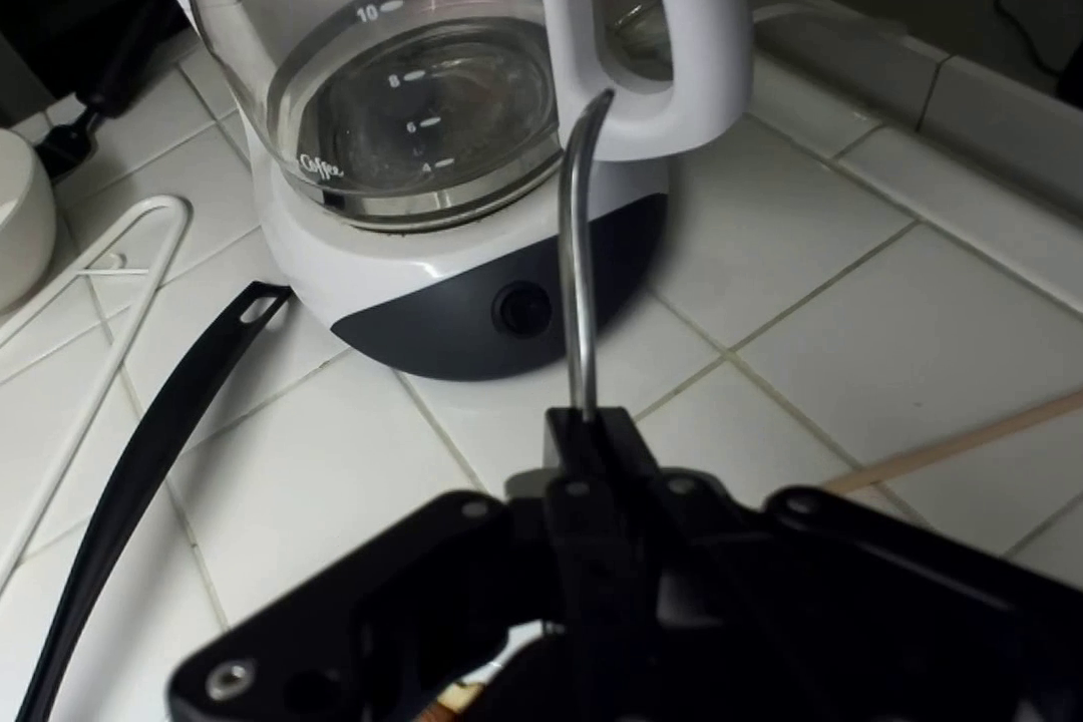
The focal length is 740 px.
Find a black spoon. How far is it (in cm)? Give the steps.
Location: (152, 451)
Endpoints: (28, 684), (259, 282)
Size in the image = sqrt((259 - 28)^2 + (684 - 282)^2) = 464 px
Real size ≈ 19.6 cm
Distance = focal length * real size / size in the image = 740 * 19.6 / 464 = 31.3 cm
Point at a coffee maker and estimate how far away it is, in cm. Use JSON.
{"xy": [472, 251], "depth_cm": 29.0}
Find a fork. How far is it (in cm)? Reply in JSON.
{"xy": [579, 251], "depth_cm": 18.0}
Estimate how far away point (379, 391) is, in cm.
32.6
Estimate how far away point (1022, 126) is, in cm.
40.8
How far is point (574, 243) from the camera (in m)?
0.180
